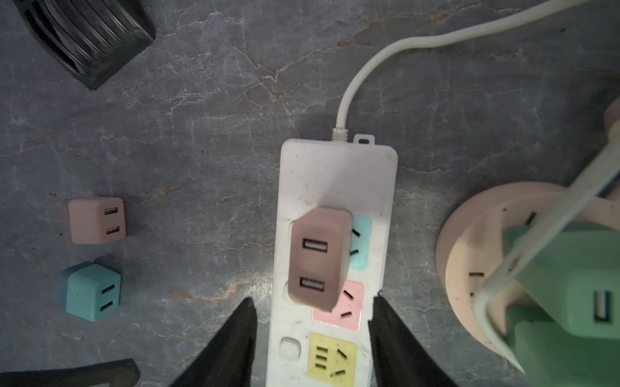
Relative to the surface at (254, 83), the surface at (183, 338) is further back by 3.7 cm.
Relative to the surface at (224, 370), the surface at (113, 262) is further back by 16.5 cm.
Relative to the surface at (242, 314), the surface at (191, 217) is further back by 12.4 cm.
Measured from the camera, the surface at (160, 141) is 20.7 cm away.
